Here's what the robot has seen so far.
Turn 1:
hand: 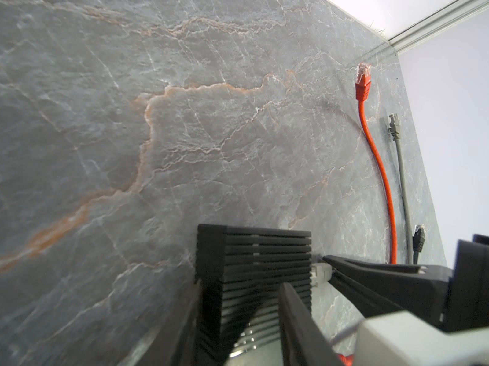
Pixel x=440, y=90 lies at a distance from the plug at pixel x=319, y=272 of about 619 mm.
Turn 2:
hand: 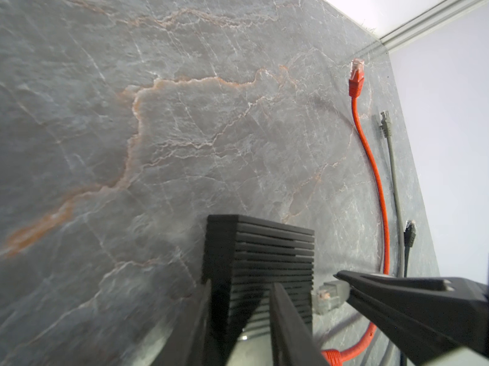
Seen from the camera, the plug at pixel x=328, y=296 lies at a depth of 129 mm.
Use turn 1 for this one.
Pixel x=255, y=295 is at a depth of 96 mm.
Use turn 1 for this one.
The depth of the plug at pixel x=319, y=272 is 151 mm.
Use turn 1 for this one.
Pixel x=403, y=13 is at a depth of 439 mm.
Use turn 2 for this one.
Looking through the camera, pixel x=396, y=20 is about 483 mm away.
